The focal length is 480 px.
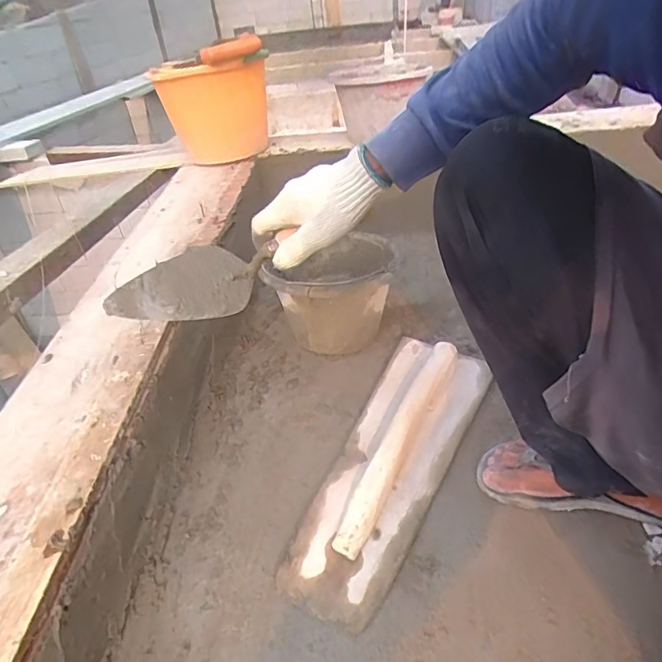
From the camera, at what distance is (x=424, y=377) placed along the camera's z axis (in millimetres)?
724

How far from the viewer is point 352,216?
511 millimetres

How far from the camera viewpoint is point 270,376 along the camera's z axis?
862mm

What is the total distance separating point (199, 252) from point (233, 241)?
1.294 feet

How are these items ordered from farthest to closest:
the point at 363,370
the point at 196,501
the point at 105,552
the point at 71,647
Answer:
the point at 363,370
the point at 196,501
the point at 105,552
the point at 71,647

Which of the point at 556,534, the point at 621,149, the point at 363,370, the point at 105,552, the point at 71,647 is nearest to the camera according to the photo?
the point at 71,647

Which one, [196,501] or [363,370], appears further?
[363,370]

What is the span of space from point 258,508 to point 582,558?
1.306 feet

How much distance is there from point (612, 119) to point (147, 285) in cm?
111.5

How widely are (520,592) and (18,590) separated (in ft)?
1.654

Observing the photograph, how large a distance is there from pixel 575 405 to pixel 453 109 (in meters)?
0.304

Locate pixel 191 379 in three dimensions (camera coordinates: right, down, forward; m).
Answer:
(-0.231, 0.080, 0.800)

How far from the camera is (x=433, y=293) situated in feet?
3.427

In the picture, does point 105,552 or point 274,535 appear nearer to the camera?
point 105,552

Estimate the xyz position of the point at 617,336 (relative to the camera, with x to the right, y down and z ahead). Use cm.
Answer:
(23.9, 0.5, 40.3)

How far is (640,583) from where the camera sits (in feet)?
1.745

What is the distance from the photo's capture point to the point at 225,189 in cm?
107.3

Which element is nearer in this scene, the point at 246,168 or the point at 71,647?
the point at 71,647

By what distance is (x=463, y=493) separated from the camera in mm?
636

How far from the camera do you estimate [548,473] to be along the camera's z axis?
1.983 ft

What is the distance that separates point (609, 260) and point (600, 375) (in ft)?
0.322

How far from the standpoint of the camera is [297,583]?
548mm

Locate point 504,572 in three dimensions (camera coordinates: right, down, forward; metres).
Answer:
(0.199, 0.278, 0.556)
